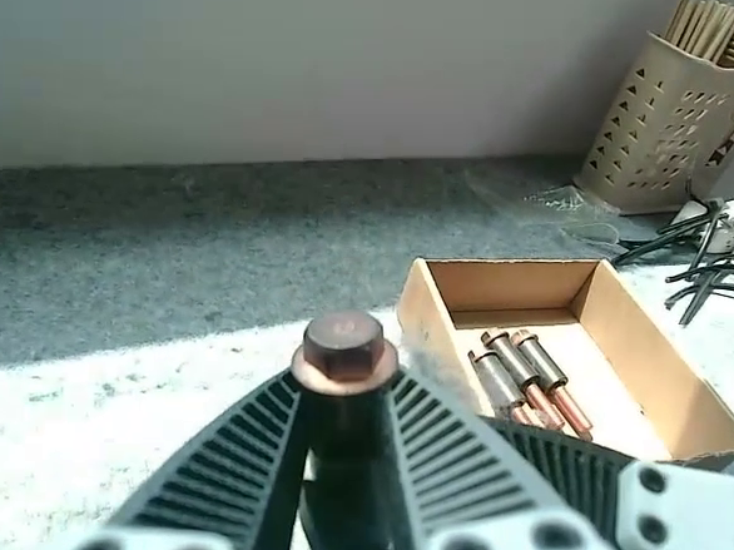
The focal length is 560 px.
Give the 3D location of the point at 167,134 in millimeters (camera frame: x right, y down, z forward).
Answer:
(-160, -112, 453)

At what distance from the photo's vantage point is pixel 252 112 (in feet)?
1.534

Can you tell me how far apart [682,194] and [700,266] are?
10.6 centimetres

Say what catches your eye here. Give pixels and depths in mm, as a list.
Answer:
- sleeve [340,469]: 122 mm

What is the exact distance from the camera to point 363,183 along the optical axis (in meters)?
0.500

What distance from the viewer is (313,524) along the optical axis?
4.89 inches

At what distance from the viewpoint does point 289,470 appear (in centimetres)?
10.3

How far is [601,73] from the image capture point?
58.8 centimetres

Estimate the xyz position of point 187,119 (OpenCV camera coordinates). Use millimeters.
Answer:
(-143, -123, 450)

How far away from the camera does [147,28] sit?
394 millimetres

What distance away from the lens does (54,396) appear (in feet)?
0.956

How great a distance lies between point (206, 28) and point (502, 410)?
0.332m

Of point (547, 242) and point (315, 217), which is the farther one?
point (547, 242)

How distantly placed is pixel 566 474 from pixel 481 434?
3.0 cm

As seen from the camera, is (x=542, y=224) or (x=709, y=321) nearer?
(x=709, y=321)

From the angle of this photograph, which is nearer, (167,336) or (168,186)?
(167,336)

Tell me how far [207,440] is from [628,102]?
0.555m

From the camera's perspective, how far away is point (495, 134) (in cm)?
58.9
